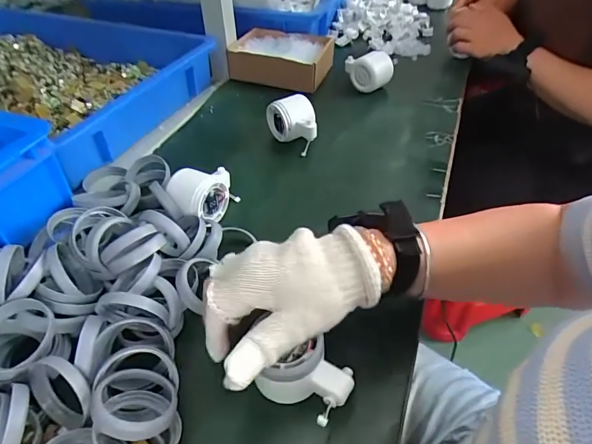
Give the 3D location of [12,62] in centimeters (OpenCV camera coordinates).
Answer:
(-50.6, -28.5, 71.6)

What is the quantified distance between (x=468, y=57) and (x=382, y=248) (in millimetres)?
665

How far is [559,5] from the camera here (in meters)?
0.713

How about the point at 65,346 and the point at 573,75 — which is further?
the point at 573,75

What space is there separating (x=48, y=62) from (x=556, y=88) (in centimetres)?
94.8

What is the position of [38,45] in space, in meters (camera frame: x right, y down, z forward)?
(-0.519, -0.356, 0.810)

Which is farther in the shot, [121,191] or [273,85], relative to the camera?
[273,85]

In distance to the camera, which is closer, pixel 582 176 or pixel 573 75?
pixel 573 75

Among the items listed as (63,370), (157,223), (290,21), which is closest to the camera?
(63,370)

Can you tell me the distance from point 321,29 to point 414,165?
432 millimetres

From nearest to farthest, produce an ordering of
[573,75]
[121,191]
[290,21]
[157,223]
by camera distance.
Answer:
[157,223], [121,191], [573,75], [290,21]

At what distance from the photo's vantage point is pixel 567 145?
0.786 meters

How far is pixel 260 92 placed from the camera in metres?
0.745

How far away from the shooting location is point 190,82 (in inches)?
26.78

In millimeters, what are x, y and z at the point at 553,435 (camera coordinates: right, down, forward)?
(118, 98, 184)

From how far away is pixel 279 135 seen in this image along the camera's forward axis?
58.9 cm

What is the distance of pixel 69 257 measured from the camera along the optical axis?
39.7cm

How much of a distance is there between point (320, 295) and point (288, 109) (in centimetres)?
35.7

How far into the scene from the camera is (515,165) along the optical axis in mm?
810

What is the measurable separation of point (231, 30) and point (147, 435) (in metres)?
0.722

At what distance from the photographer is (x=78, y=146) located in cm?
49.1

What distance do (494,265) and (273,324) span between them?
0.625ft

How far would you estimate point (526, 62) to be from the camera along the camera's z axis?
2.367ft
